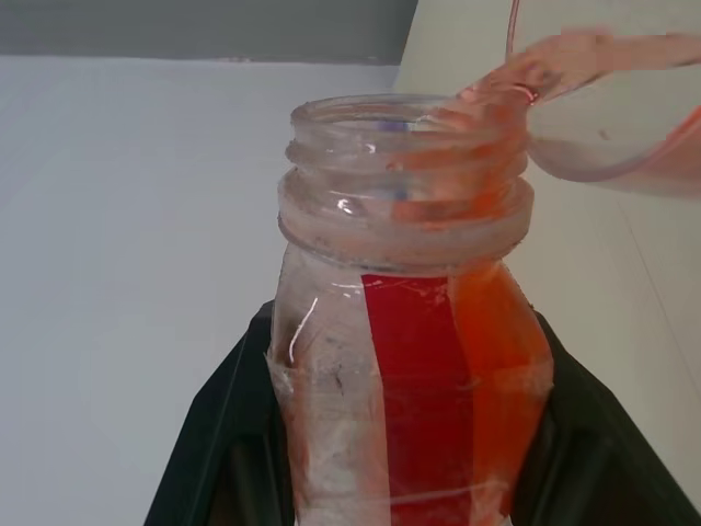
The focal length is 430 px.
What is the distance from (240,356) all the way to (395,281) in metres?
0.028

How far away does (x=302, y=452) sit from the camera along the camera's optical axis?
0.066m

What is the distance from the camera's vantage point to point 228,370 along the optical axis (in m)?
0.069

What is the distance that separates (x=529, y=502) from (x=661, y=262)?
0.830ft

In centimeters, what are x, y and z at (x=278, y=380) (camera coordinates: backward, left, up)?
(-6.5, 1.1, -1.7)

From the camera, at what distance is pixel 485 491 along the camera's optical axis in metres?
0.065

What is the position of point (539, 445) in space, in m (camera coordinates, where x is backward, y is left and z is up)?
(-0.064, -0.028, -0.027)

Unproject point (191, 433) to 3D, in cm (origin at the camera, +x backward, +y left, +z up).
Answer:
(-6.2, 2.3, -2.4)

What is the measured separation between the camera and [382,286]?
0.064 meters

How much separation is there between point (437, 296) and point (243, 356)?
3.2 cm

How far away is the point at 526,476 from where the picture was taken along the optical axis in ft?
0.217

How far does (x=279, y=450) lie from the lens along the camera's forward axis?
6.4 cm

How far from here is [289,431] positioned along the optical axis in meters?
0.065

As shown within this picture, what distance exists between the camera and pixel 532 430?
0.064m

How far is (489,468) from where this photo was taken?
6.4cm
